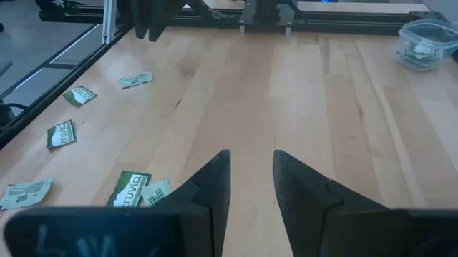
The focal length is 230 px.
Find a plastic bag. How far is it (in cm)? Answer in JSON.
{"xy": [426, 43], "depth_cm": 39.0}
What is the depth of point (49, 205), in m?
0.276
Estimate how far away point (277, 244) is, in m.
0.234
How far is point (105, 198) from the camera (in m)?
0.278
